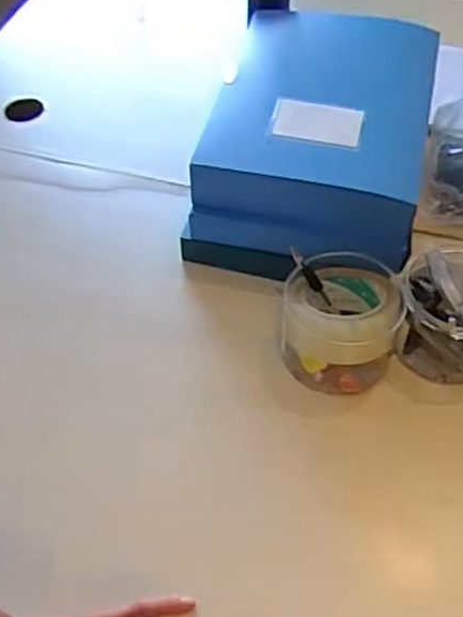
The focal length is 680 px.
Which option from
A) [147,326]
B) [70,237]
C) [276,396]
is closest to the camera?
[276,396]

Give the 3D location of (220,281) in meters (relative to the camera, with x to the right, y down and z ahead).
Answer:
(-0.012, -0.030, 0.799)

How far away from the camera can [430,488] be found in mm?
639

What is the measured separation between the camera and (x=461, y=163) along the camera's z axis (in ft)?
2.578

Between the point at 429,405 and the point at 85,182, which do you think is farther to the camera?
the point at 85,182

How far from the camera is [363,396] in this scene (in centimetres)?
69.7

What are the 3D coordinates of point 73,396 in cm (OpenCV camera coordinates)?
(-17.3, 9.7, 75.0)

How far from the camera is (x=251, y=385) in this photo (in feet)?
2.378

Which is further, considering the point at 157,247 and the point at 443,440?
the point at 157,247

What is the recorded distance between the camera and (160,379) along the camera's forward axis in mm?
751

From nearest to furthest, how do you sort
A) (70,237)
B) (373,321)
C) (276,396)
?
(373,321)
(276,396)
(70,237)

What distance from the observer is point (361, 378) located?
27.74 inches

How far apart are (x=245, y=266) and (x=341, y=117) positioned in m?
0.194

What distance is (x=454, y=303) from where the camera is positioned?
0.676m

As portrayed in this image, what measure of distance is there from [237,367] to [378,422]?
0.161m

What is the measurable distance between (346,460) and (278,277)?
0.770ft

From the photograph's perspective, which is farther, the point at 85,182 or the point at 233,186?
the point at 85,182

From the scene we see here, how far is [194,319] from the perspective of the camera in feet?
2.551

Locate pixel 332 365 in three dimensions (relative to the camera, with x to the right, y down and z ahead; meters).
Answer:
(0.101, 0.058, 0.680)

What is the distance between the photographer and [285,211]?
28.81 inches

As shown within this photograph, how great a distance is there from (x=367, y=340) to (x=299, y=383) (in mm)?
122

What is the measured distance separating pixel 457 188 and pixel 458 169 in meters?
0.026

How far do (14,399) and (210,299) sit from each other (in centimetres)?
24.4
